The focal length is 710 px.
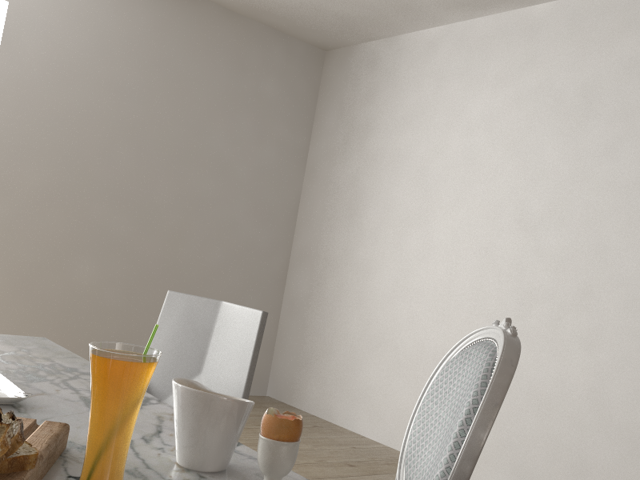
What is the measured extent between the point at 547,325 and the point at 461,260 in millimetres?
610

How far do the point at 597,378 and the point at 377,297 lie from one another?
1.41 metres

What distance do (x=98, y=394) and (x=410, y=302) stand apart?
328 centimetres

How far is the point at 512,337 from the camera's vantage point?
3.89 feet

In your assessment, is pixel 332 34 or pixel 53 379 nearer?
pixel 53 379

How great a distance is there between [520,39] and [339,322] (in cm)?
191

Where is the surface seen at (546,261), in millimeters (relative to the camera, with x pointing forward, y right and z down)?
(3264, 1049, 98)

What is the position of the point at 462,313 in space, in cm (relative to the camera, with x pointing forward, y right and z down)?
(359, 73, 37)

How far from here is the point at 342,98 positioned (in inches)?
183

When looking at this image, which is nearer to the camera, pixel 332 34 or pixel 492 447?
pixel 492 447

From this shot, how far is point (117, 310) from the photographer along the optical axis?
407 centimetres

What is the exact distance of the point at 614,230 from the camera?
303 cm

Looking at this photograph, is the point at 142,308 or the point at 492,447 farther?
the point at 142,308

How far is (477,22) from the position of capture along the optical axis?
384cm

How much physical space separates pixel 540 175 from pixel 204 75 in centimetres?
211

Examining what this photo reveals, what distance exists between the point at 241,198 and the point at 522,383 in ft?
6.99

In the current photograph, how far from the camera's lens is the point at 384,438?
12.7 feet

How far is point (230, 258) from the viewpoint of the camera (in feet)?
14.8

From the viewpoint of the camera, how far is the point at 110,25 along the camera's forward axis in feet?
12.9

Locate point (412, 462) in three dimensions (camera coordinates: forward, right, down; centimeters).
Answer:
(129, 17, 40)

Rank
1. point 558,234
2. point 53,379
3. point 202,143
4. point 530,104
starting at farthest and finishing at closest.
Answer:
point 202,143 > point 530,104 > point 558,234 > point 53,379

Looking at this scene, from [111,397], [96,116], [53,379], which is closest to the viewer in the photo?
[111,397]

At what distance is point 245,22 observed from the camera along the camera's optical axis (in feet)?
14.6
